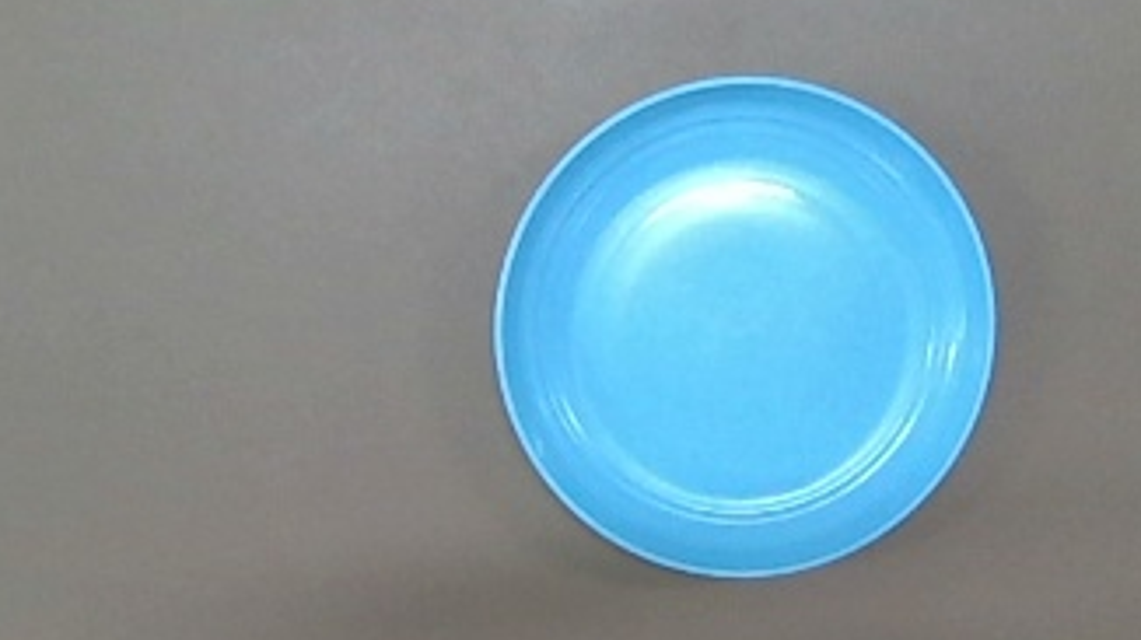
width of the blue plate @ 747,323 - 19.7 cm.
the blue plate @ 747,323 depth value - 55.5 cm.
